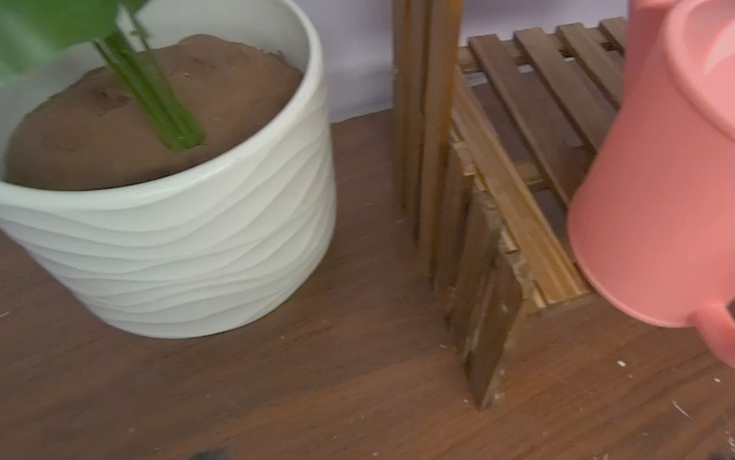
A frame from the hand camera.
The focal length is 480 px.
Operator: Estimate how far from the lens the point at (297, 317) is. [cm] No need to be exact. Leave out the unit.
Robot: 42
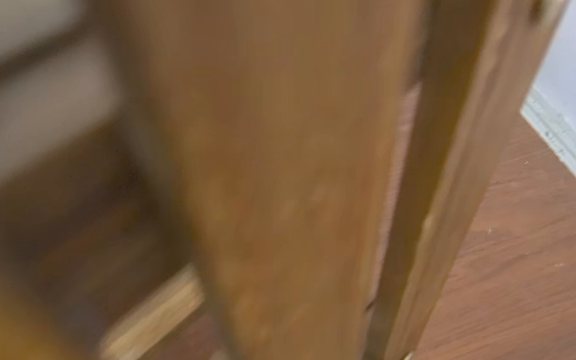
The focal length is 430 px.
Operator: Estimate how far from the lens the point at (526, 195) is. [cm] No need to be exact. Leave out the unit.
Robot: 36
